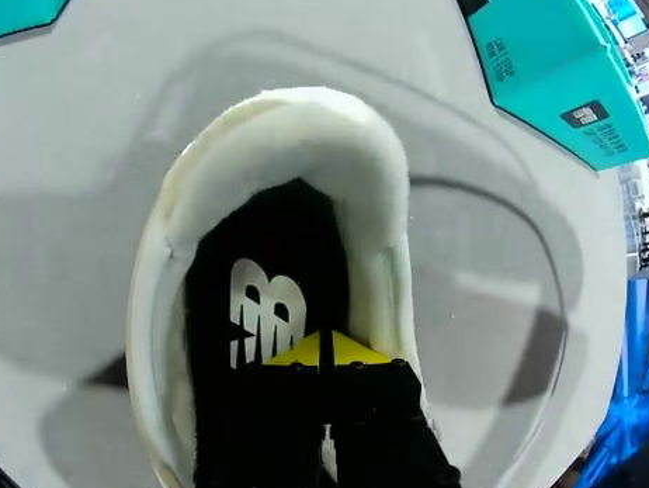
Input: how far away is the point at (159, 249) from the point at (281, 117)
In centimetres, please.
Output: Looks like 4.4cm.
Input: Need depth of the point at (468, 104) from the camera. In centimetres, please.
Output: It's about 22.6cm away.
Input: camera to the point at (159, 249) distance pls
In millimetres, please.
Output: About 67mm from the camera.
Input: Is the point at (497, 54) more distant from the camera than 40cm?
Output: nope
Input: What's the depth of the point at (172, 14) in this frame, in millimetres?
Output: That's 139mm.
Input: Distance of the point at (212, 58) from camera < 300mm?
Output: yep
